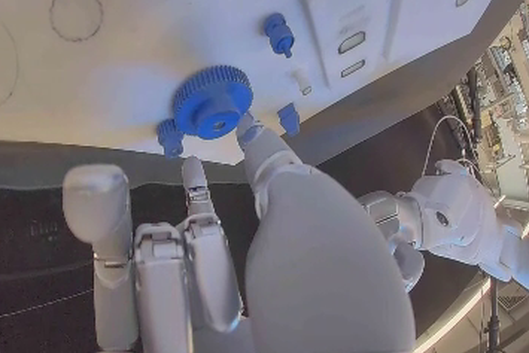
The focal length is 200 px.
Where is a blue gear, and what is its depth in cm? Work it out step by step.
Position in the image: (210, 102)
Opposite edges: (176, 121), (249, 84)
Apparent size = sqrt((249 - 176)**2 + (121 - 84)**2) = 82 px
True size ~ 5.5 cm
Depth = focal length * true size / apparent size = 200 * 5.5 / 82 = 13.4 cm
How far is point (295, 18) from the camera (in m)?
0.10
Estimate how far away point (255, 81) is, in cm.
14.7
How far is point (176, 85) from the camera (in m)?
0.12
